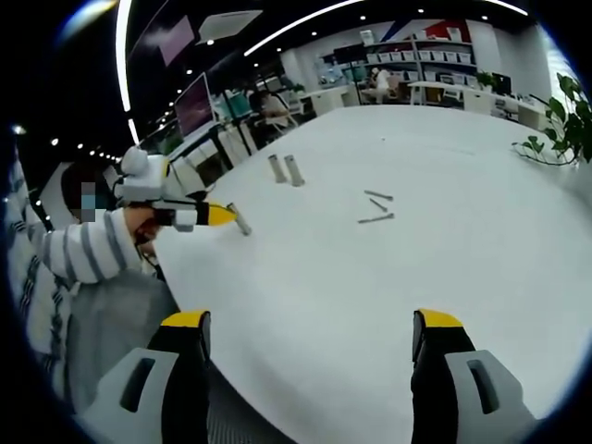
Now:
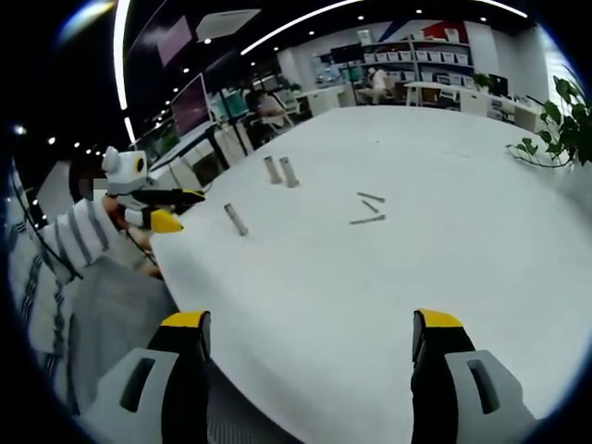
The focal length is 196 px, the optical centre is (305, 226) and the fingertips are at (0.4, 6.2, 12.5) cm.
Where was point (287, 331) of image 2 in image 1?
[290, 332]
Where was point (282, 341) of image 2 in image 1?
[285, 342]
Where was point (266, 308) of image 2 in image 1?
[269, 308]
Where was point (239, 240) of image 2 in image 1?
[242, 239]
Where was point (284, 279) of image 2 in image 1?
[288, 279]
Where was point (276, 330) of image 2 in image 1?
[278, 330]
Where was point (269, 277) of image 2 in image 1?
[273, 277]
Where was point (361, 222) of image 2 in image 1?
[368, 221]
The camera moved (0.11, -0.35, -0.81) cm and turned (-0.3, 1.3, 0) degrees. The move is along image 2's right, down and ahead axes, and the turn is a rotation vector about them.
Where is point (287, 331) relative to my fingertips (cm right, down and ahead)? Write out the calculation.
Match in image 1: (290, 332)
Lens distortion: too large to triangulate
Depth by eye ≈ 18.9 cm
Right of the camera ≈ -1.9 cm
Down from the camera ≈ 11.3 cm
From the fingertips = (right, down, depth) - fingertips = (-1.9, 11.3, 18.9) - (0.4, 6.2, 12.5) = (-2.3, 5.1, 6.4) cm
Would closing now pinch that exact spot? no
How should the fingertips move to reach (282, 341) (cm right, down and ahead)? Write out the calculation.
Match in image 1: (285, 342)
Lens distortion: too large to triangulate
Depth by eye ≈ 18.1 cm
Right of the camera ≈ -2.4 cm
Down from the camera ≈ 12.1 cm
From the fingertips = (right, down, depth) - fingertips = (-2.4, 12.1, 18.1) - (0.4, 6.2, 12.5) = (-2.8, 5.9, 5.6) cm
Would closing now pinch that exact spot? no
